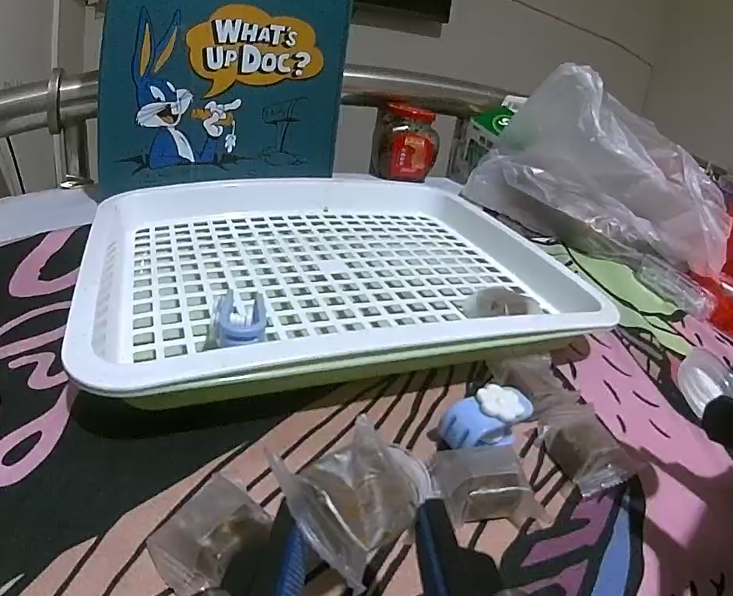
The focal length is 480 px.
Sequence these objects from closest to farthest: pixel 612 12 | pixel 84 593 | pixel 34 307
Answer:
pixel 84 593, pixel 34 307, pixel 612 12

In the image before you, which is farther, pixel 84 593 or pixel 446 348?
pixel 446 348

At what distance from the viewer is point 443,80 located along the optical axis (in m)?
0.667

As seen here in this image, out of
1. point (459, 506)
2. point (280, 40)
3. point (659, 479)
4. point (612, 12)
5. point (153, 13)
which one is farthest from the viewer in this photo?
point (612, 12)

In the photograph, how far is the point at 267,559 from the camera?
3.20 inches

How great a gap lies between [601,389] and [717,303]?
10.32 inches

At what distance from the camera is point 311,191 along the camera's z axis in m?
0.419

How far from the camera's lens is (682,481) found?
0.661 ft

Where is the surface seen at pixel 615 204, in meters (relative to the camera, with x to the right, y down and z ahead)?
(0.274, -0.115, 0.477)

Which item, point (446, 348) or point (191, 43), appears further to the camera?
point (191, 43)

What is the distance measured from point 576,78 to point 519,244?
0.760ft

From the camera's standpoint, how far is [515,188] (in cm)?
51.1

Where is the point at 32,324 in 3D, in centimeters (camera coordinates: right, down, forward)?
(-20.4, 0.6, 24.1)

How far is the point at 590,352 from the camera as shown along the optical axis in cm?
30.3

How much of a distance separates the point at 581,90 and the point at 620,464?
0.405 m

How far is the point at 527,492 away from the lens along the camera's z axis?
16.5 cm

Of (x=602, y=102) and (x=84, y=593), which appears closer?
(x=84, y=593)

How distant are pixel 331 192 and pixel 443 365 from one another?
225 millimetres

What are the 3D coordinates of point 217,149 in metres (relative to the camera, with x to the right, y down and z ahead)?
(-0.156, -0.164, 0.478)

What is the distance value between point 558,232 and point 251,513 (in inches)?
18.13

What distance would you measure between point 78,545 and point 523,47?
87.64 inches

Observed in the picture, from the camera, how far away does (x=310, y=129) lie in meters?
0.510

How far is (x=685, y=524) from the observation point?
0.175m
